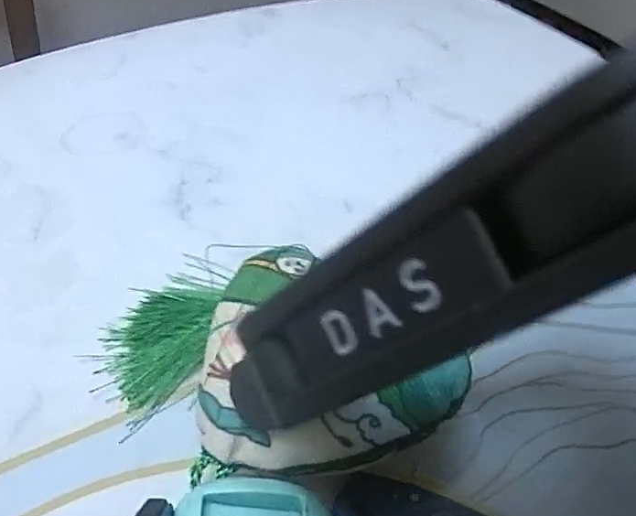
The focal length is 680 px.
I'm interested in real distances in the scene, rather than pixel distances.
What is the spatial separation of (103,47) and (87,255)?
21.6 centimetres

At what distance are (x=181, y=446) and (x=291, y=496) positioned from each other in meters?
0.069

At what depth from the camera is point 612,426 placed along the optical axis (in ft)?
0.713

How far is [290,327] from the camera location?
0.094 meters

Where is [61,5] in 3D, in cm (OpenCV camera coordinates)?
(-40.9, -43.0, 102.2)

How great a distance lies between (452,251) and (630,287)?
23.2cm

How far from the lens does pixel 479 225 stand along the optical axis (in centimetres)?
7.1

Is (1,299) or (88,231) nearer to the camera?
(1,299)

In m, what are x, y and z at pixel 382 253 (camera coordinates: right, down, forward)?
(0.008, -0.001, 0.080)

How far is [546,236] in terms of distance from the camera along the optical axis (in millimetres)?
68

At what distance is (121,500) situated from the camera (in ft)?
0.616

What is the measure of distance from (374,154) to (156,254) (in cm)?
12.2

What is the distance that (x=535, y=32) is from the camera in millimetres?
481

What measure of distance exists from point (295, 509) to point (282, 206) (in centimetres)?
17.2

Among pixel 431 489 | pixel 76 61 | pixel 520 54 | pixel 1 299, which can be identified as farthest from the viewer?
pixel 520 54

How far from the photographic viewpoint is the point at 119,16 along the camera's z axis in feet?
3.588

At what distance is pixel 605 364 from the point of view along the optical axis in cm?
23.9

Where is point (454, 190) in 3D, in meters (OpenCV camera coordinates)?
(0.014, -0.007, 0.071)

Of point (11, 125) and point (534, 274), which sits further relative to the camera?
point (11, 125)

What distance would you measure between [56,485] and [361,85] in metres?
0.281

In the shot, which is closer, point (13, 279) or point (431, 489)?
point (431, 489)

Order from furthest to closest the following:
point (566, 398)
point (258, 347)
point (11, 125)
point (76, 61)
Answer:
1. point (76, 61)
2. point (11, 125)
3. point (566, 398)
4. point (258, 347)

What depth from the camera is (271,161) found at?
0.323 m
